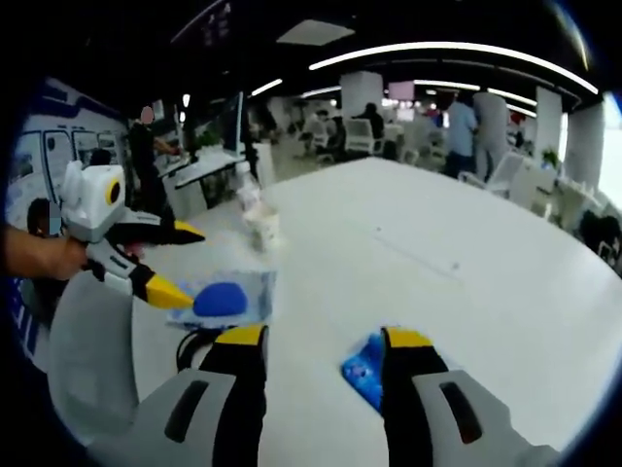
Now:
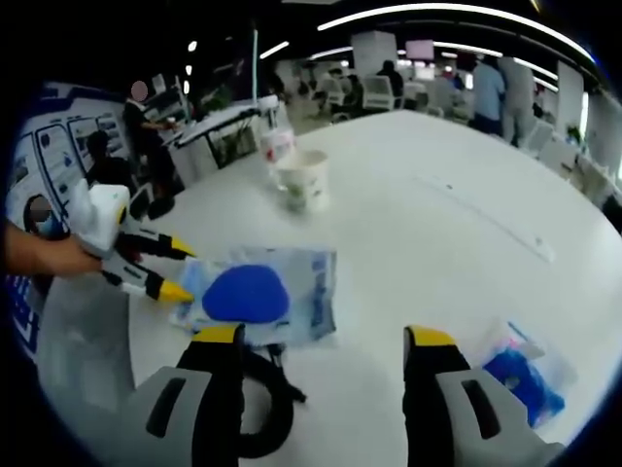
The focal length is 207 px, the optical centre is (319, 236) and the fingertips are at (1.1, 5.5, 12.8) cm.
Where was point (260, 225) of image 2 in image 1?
[233, 256]
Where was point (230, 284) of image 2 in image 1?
[211, 293]
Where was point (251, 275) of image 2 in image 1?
[225, 289]
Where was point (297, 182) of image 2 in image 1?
[257, 228]
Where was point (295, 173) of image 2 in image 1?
[256, 223]
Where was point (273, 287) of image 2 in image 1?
[237, 295]
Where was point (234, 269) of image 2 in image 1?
[214, 284]
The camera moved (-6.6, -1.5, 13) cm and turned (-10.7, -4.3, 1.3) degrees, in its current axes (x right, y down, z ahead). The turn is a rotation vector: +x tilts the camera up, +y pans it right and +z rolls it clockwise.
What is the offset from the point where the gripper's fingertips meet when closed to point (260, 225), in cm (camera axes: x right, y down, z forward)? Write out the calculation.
In image 1: (233, 256)
Lens distortion: small
With the camera's turn undone = (233, 256) rotated by (10.7, 4.3, -1.3) degrees = (251, 219)
Shift in x = 251 − 260 = -9 px, too small to triangulate
Depth by eye ≈ 31.5 cm
Right of the camera ≈ -9.2 cm
Down from the camera ≈ -1.8 cm
Offset = (right, down, depth) − fingertips = (-9.2, -1.8, 31.5) − (1.1, 5.5, 12.8) = (-10.3, -7.3, 18.7) cm
Between the fingers? no
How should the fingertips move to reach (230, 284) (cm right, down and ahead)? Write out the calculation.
In image 1: (211, 293)
Lens distortion: too large to triangulate
Depth by eye ≈ 22.7 cm
Right of the camera ≈ -10.7 cm
Down from the camera ≈ 5.7 cm
Offset = (right, down, depth) − fingertips = (-10.7, 5.7, 22.7) − (1.1, 5.5, 12.8) = (-11.8, 0.2, 9.9) cm
Between the fingers? no
